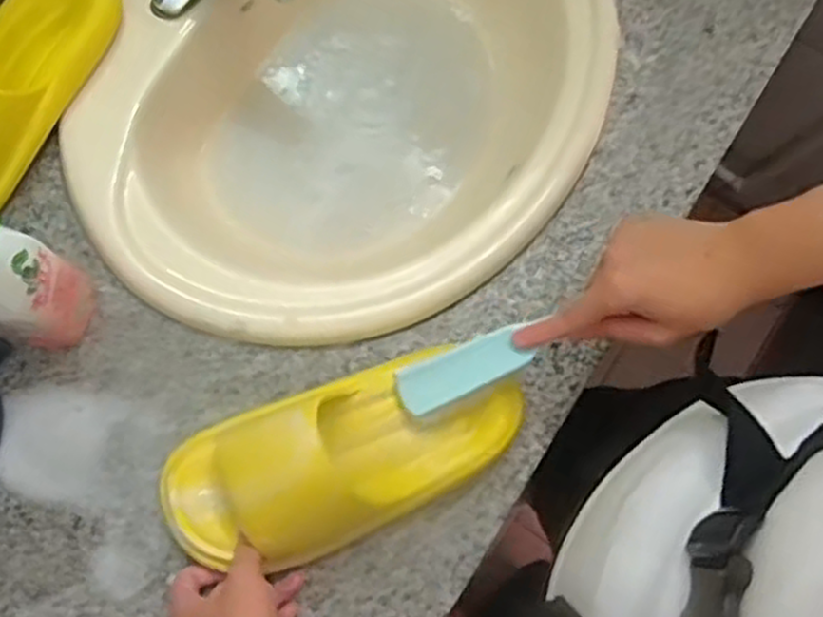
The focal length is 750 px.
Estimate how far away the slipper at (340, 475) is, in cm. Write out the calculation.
Opposite edges: (167, 526), (524, 399)
Real size across the view ≈ 27.0 cm
Size in pixels = √((524 − 167)² + (526 − 399)²) = 379 px
Distance from the camera = focal length × real size ÷ size in pixels = 750 × 27.0 ÷ 379 = 53.4 cm
